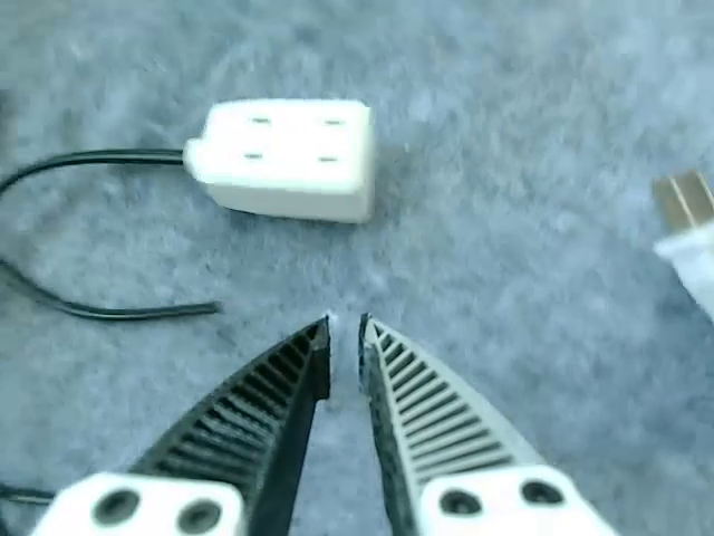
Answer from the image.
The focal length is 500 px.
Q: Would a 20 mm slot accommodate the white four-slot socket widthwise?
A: No.
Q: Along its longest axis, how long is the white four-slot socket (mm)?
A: Roughly 57 mm at its longest.
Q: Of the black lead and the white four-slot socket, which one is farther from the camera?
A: The black lead lies farther out.
